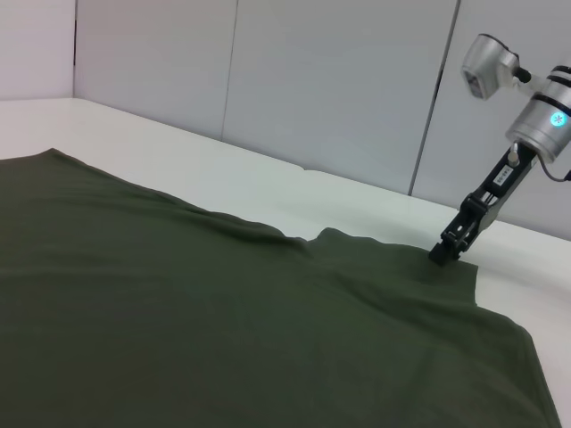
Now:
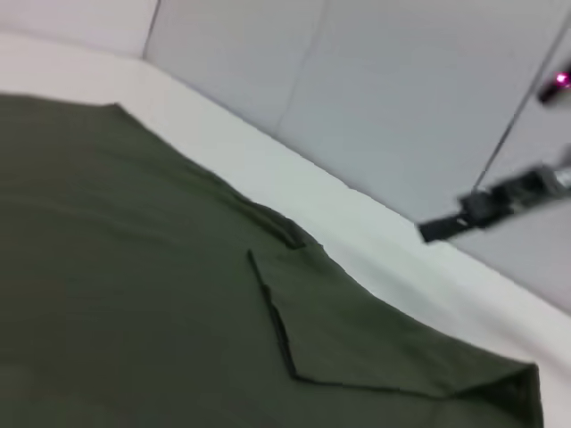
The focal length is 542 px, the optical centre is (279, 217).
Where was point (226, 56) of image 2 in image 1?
[153, 73]
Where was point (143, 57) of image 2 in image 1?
[73, 95]
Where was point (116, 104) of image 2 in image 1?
[52, 150]
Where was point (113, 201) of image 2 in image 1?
[63, 249]
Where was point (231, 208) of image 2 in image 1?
[187, 222]
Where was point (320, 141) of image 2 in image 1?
[267, 132]
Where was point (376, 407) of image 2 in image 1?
[362, 381]
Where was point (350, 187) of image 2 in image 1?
[306, 168]
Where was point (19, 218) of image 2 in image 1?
out of view
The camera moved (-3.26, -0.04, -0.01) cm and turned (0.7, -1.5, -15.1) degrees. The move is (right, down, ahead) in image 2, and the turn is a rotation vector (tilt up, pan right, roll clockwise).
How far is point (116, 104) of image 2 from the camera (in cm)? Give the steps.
In image 1: (52, 150)
Lens distortion: small
Corrected for the turn = (52, 150) rotated by (-0.7, 1.5, 15.1) degrees = (93, 103)
Shift in x = 93 - 116 = -23 px
Pixels from centre = 93 - 279 = -186 px
Depth = (focal length * move right - pixels from centre * move ahead) / shift = (542 * (-3.26) - (-186) * (-0.01)) / (-23) = (-1766.92 - 1.86) / (-23) = -1768.78 / (-23) = 76.9 cm
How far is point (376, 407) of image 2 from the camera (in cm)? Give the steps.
In image 1: (362, 381)
Lens distortion: small
Corrected for the turn = (362, 381) rotated by (-0.7, 1.5, 15.1) degrees = (330, 407)
Shift in x = 330 - 376 = -46 px
Pixels from centre = 330 - 279 = 51 px
Depth = (focal length * move right - pixels from centre * move ahead) / shift = (542 * (-3.26) - 51 * (-0.01)) / (-46) = (-1766.92 - (-0.51)) / (-46) = -1766.41 / (-46) = 38.4 cm
